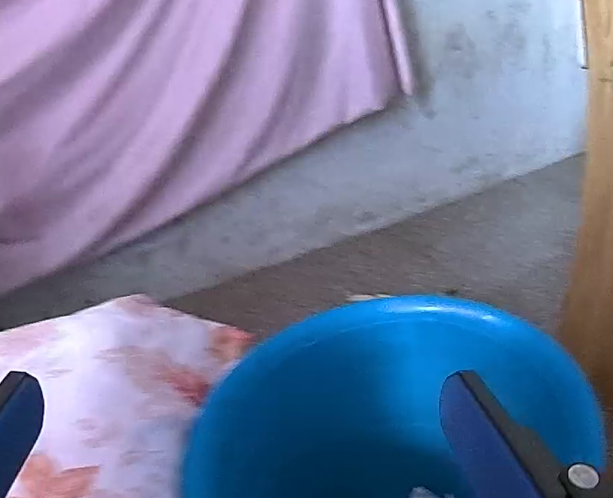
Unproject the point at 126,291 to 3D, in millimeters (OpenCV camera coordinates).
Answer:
(-496, 118, 1210)

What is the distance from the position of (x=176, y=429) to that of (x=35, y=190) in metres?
0.891

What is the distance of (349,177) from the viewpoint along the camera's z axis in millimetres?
1316

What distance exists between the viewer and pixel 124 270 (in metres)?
1.185

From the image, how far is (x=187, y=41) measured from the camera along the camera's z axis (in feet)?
3.142

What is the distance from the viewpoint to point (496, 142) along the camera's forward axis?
4.811 ft

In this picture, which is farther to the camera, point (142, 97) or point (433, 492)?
point (142, 97)

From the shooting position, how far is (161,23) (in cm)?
92.8

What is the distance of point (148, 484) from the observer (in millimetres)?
228

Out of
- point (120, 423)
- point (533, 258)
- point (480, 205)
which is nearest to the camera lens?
point (120, 423)

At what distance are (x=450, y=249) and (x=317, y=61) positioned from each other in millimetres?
622

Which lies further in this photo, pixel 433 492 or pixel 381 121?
pixel 381 121

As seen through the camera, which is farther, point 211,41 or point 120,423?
point 211,41

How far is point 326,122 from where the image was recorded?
3.780 ft

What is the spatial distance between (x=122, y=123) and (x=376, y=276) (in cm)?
74.8

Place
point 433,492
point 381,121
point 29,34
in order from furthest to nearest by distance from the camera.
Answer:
point 381,121 > point 29,34 > point 433,492

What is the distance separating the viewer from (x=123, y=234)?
107.6 centimetres

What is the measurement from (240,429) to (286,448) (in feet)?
0.235

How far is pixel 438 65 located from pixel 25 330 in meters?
1.284

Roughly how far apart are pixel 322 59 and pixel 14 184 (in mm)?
806

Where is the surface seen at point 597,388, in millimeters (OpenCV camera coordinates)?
(573, 262, 739)

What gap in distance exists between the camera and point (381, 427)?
41.0 centimetres

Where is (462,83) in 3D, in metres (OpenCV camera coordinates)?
(0.500, -0.509, 1.328)
